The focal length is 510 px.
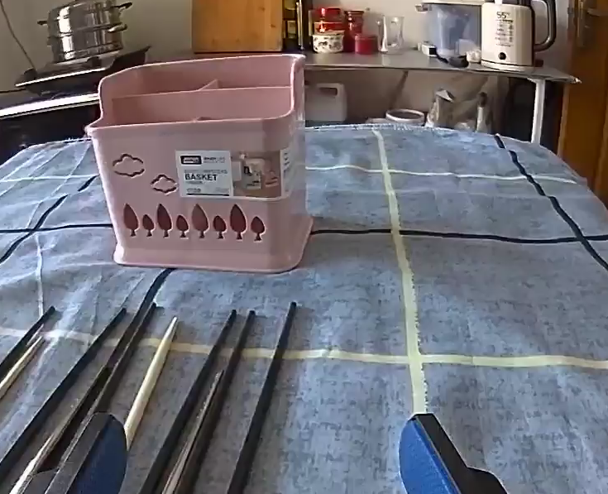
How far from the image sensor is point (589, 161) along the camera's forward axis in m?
1.38

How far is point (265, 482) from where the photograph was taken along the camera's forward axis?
0.20m

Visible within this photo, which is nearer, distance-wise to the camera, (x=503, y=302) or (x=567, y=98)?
(x=503, y=302)

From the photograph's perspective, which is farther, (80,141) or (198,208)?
(80,141)

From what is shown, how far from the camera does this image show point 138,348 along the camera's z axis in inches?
11.06

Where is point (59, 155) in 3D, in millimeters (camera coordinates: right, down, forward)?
(-345, -138, 660)

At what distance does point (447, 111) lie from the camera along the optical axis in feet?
5.09

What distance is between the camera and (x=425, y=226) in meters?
0.41

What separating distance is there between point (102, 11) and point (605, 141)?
1.58 meters

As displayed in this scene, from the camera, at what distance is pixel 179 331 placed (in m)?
0.30

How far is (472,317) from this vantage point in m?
0.29

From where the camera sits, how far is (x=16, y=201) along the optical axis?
515 mm

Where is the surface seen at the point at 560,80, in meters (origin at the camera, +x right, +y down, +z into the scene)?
(0.678, -0.447, 1.173)

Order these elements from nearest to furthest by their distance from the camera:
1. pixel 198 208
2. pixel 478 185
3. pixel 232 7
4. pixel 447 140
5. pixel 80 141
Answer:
pixel 198 208, pixel 478 185, pixel 447 140, pixel 80 141, pixel 232 7

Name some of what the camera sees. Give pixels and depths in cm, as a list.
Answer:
- basket (204, 177): 33.8 cm

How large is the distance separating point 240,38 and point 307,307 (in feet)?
4.85

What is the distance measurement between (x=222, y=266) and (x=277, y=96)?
12.8 centimetres

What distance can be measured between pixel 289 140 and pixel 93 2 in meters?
1.36
